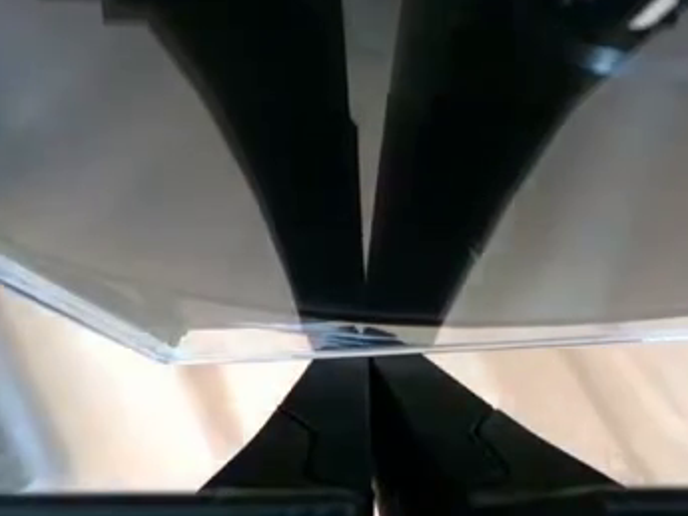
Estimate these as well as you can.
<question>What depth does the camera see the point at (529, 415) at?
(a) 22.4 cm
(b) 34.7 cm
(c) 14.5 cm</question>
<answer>a</answer>
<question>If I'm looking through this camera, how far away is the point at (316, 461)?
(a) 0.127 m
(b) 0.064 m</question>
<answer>b</answer>
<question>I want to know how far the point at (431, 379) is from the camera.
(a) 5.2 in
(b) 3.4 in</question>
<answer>b</answer>
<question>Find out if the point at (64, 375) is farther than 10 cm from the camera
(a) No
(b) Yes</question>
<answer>b</answer>
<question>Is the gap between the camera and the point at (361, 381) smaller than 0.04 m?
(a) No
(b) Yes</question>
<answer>a</answer>
